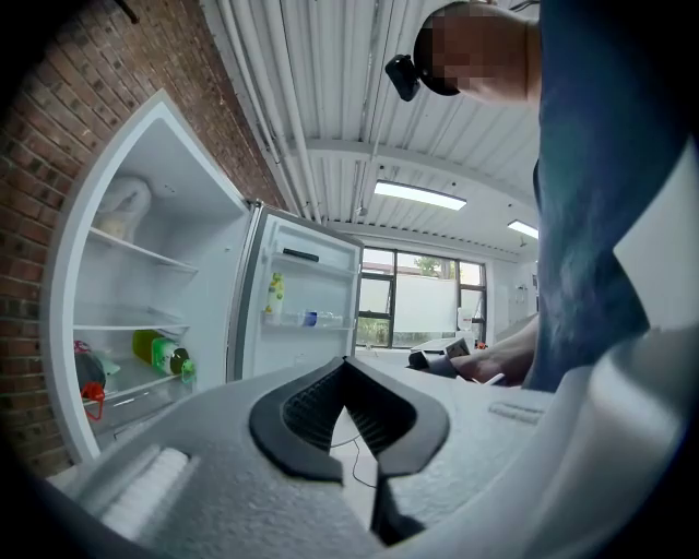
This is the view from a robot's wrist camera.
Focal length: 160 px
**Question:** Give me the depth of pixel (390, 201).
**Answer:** Roughly 2.40 metres.

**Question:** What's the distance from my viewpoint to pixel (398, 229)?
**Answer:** Estimated at 3.13 metres.

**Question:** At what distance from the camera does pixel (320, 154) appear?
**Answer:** 1.52 metres or so.

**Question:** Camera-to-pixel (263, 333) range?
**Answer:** Estimated at 0.48 metres.

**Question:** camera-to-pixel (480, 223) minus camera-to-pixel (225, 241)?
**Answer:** Estimated 2.01 metres.

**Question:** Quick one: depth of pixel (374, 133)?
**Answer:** The camera is 1.37 metres from pixel (374, 133).

